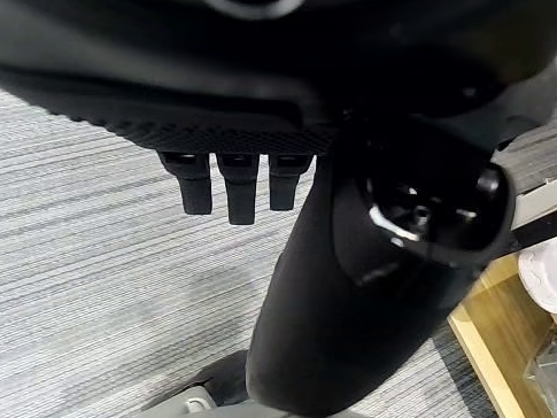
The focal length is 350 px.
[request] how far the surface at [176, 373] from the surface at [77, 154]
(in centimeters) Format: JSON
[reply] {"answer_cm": 38.5}
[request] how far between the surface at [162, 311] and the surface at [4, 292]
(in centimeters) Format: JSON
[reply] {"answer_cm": 21.9}
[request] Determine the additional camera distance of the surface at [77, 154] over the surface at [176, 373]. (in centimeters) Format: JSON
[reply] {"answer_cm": 7.7}
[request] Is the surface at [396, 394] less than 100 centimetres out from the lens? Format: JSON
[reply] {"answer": true}
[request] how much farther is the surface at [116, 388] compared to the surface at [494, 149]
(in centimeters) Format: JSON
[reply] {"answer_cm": 41.7}
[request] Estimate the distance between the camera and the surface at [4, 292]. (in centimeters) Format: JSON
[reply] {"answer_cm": 48.8}
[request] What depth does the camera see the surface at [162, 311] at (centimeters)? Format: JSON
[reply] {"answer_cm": 52.4}
